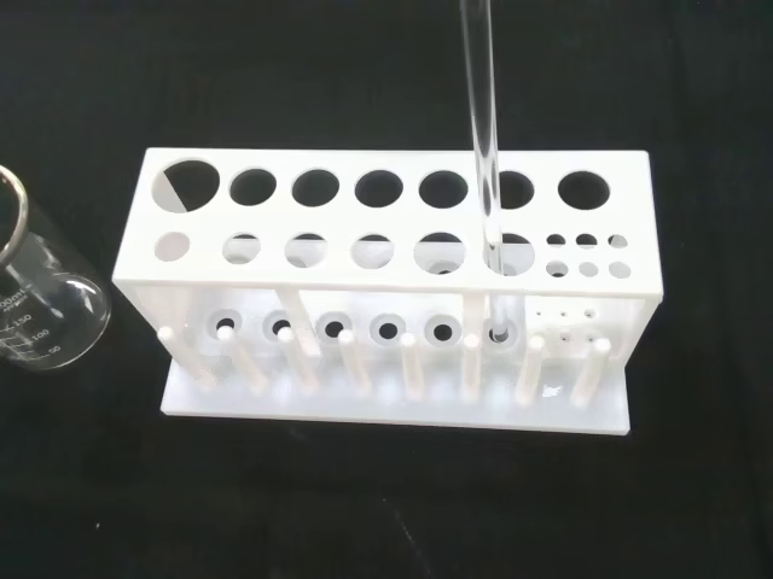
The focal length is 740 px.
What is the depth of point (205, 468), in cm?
36.0
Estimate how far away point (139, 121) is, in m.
0.467
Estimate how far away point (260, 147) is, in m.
0.450
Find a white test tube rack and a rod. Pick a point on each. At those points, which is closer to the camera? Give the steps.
White test tube rack: pixel (309, 246), depth: about 32.1 cm
Rod: pixel (478, 85), depth: about 22.4 cm
Comparison: 22.4 < 32.1
Closer to the camera: rod
